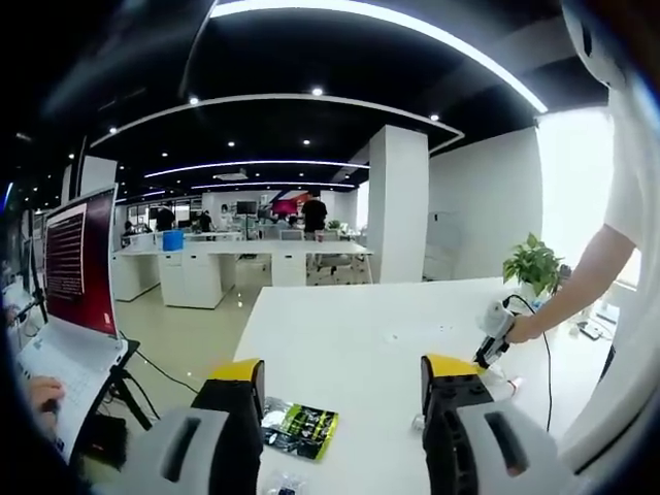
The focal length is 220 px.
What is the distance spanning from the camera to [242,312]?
2.357 m

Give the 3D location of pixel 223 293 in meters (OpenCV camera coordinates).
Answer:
(-1.674, 0.455, 2.791)

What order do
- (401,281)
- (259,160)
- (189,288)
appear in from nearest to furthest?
1. (189,288)
2. (401,281)
3. (259,160)

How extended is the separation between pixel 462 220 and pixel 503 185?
3.069ft

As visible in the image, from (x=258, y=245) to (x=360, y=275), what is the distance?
191.0 cm

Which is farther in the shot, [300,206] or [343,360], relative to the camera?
[300,206]

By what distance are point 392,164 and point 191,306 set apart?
3220mm

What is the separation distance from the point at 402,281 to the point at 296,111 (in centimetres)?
296.2

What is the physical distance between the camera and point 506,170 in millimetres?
2015

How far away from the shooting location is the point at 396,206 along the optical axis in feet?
9.159

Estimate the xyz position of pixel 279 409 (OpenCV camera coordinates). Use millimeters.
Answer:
(-118, 292, 345)

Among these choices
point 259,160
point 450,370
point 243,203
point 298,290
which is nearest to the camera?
point 450,370

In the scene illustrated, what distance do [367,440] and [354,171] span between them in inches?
215.27

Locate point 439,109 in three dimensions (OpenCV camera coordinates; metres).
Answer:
(1.318, -2.001, 2.127)

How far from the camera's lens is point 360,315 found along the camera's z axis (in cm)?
82.8

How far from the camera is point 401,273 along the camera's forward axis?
3014mm

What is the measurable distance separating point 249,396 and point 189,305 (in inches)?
114.59

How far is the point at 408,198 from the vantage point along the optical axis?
2.791 metres

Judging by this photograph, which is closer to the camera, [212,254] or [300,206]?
[212,254]

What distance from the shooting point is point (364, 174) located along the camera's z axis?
498.2 cm

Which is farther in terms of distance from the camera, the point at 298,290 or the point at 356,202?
the point at 356,202

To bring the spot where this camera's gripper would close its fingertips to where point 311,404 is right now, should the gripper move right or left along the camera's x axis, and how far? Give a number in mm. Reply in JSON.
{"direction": "left", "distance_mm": 54}

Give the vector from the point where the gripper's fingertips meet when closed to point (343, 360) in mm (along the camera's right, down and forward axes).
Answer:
(14, 210, 411)

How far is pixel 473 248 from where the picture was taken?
2.731 metres

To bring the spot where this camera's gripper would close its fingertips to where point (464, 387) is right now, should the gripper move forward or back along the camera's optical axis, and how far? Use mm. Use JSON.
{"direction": "back", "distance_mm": 56}

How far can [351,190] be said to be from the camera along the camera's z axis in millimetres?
5373

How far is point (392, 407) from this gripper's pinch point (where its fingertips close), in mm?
358
